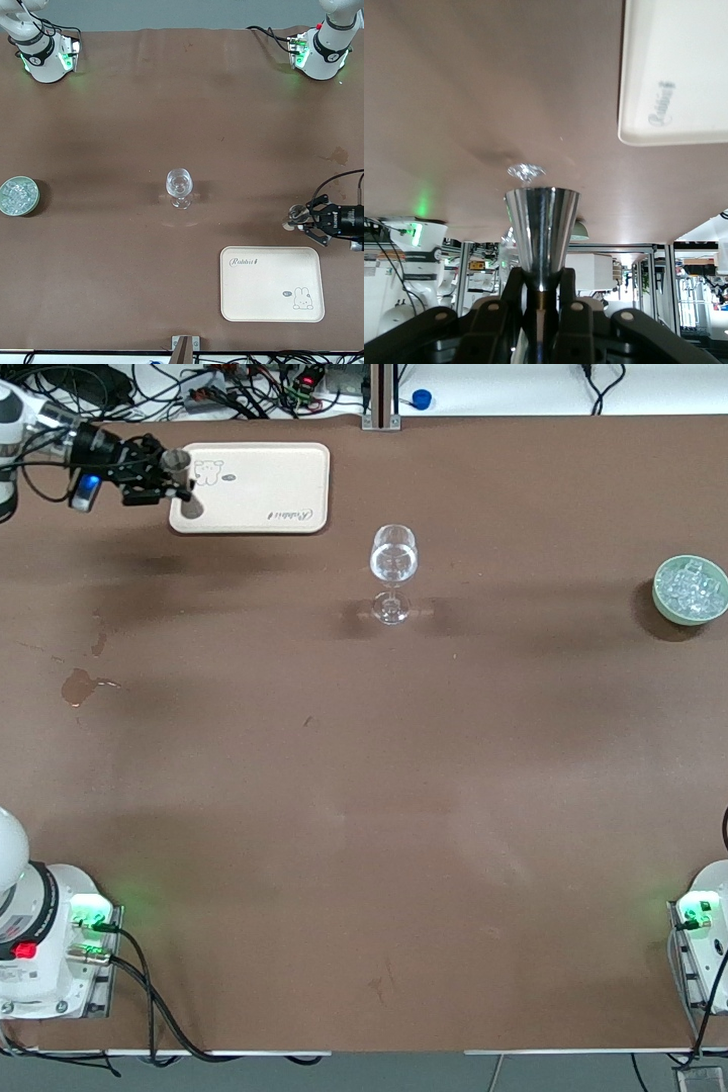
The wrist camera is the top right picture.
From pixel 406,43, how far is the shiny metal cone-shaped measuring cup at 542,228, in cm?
20.5 cm.

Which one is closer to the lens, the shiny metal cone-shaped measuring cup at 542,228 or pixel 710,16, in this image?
The shiny metal cone-shaped measuring cup at 542,228.

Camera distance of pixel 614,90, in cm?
29.5 cm.

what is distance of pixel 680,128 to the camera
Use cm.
35.9 cm.

